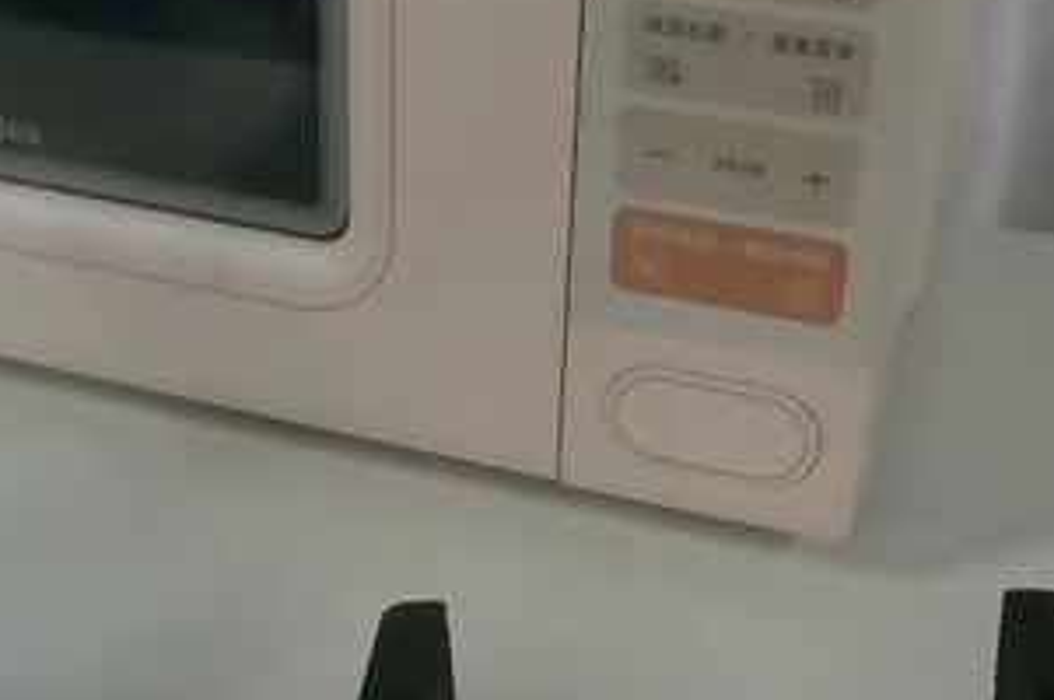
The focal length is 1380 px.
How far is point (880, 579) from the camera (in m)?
0.373
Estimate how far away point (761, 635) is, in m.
0.349
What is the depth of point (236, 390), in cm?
39.8
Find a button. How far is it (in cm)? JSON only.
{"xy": [744, 432], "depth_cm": 35.8}
